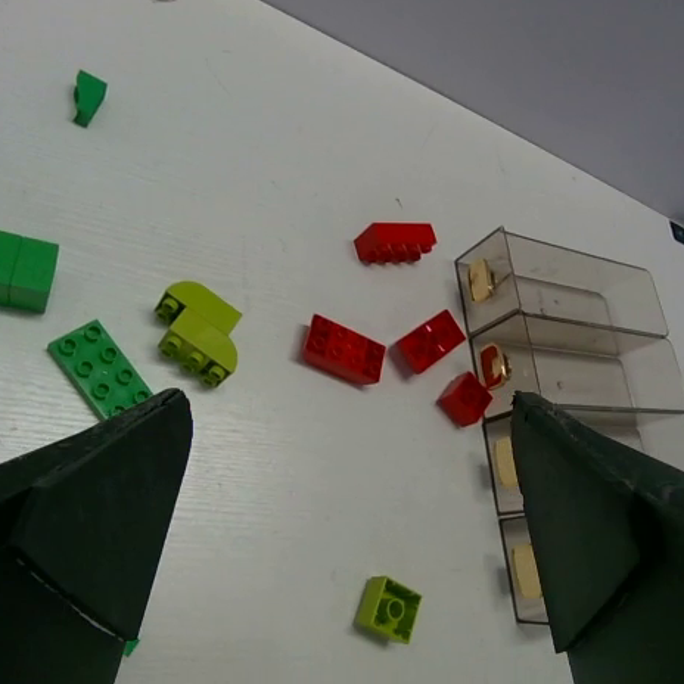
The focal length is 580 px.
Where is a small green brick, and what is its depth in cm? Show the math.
Position in the image: (87, 354)
Opposite edges: (76, 387), (121, 353)
Size in the image = √((121 − 76)² + (387 − 353)²) = 56 px
Physical size ≈ 3.1 cm
Distance = focal length × physical size ÷ size in the image = 580 × 3.1 ÷ 56 = 32.1 cm
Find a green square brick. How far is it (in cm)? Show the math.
Position in the image: (31, 282)
Opposite edges: (25, 308), (41, 241)
Size in the image = √((41 − 25)² + (308 − 241)²) = 69 px
Physical size ≈ 4.0 cm
Distance = focal length × physical size ÷ size in the image = 580 × 4.0 ÷ 69 = 33.6 cm
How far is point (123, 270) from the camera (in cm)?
37.8
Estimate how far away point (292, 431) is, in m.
0.40
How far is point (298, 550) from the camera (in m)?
0.38
